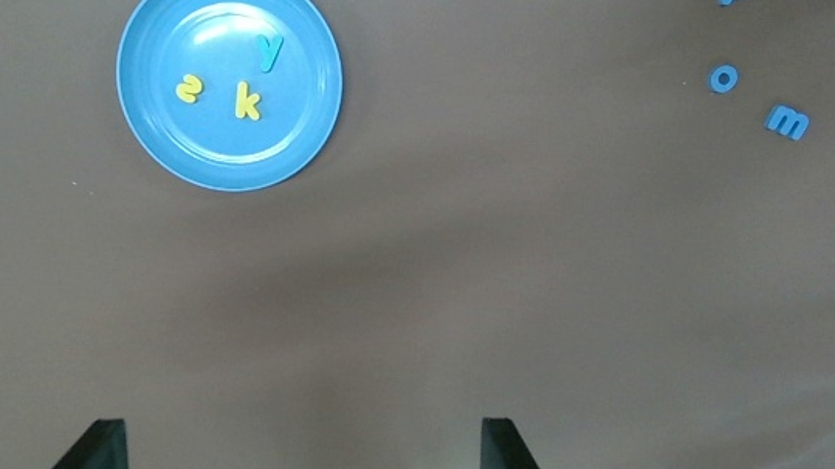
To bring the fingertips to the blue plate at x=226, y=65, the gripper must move 96 mm to the left, 154 mm up and 390 mm forward.
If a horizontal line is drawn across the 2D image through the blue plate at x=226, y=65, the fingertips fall below it.
